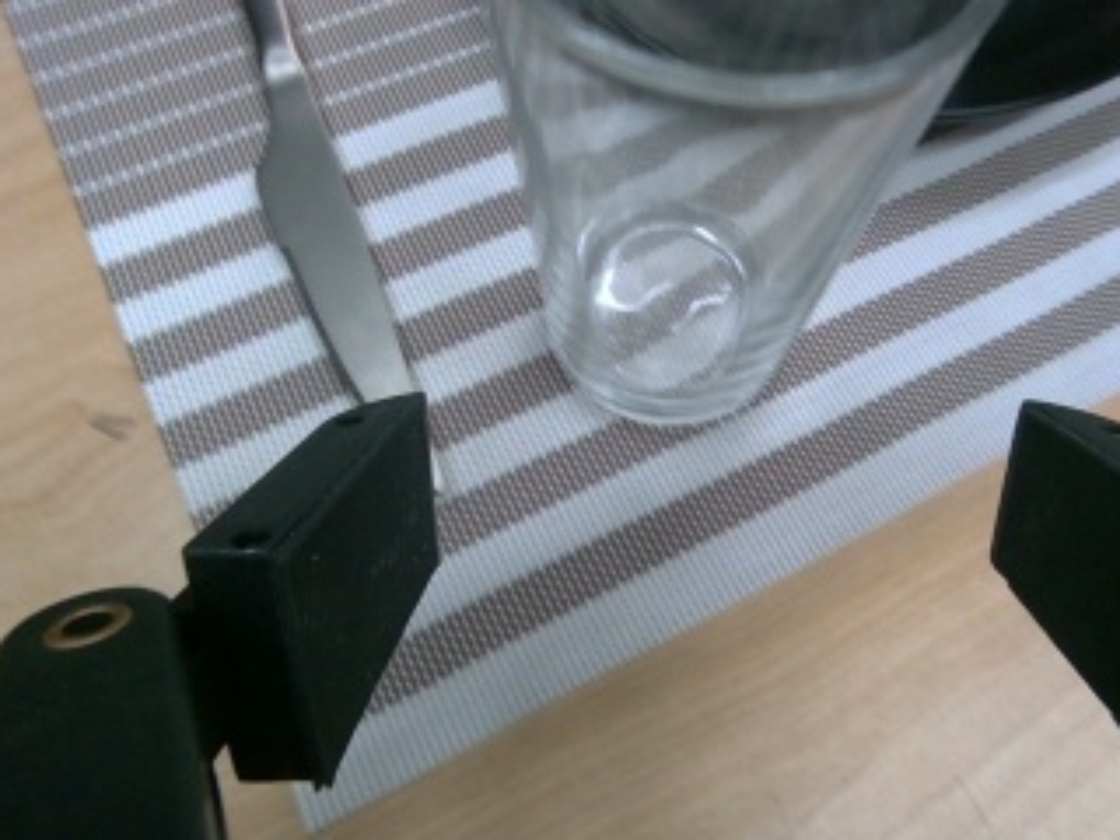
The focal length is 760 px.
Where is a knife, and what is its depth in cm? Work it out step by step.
Location: (309, 208)
Endpoints: (266, 218), (349, 189)
Size in the image = sqrt((349 - 266)**2 + (218 - 189)**2) = 88 px
Actual size ~ 2.1 cm
Distance = focal length * actual size / size in the image = 760 * 2.1 / 88 = 18.1 cm
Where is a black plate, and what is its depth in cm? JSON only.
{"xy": [1062, 43], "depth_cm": 19.3}
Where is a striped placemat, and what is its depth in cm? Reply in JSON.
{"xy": [1093, 229], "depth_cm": 19.9}
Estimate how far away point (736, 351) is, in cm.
13.5
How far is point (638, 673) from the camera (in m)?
0.16
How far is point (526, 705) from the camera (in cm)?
15.7
